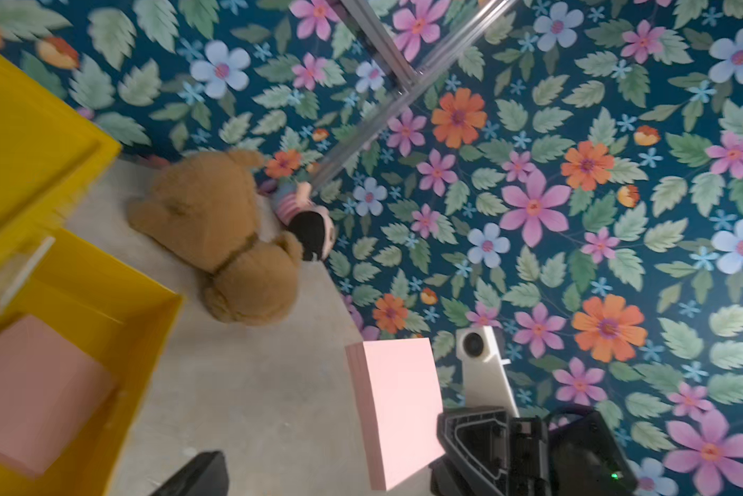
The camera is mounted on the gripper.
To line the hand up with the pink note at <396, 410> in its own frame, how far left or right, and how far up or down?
Shift 0.1 in left and 3.2 in down.

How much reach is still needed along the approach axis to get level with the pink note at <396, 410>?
3.7 in more.

